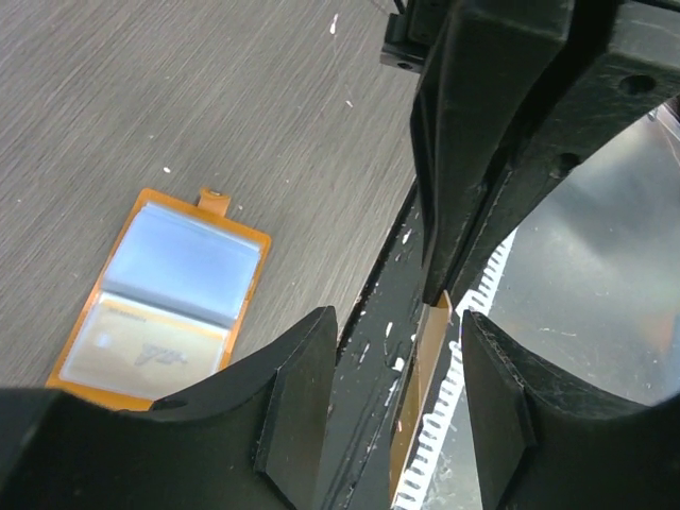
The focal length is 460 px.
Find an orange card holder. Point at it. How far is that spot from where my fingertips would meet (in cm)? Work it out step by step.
Where the fingertips would meet: at (394, 312), depth: about 14.9 cm
Orange card holder: at (150, 344), depth: about 32.6 cm
Forward = object depth - fingertip depth = 32.6 - 14.9 = 17.7 cm
Right of the fingertips: about -17.8 cm
Down from the fingertips: about 4.5 cm
Total distance = sqrt(forward^2 + right^2 + down^2) = sqrt(17.7^2 + (-17.8)^2 + 4.5^2) = 25.5 cm
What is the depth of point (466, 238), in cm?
15.5
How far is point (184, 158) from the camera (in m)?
0.37
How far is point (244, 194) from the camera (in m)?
0.39
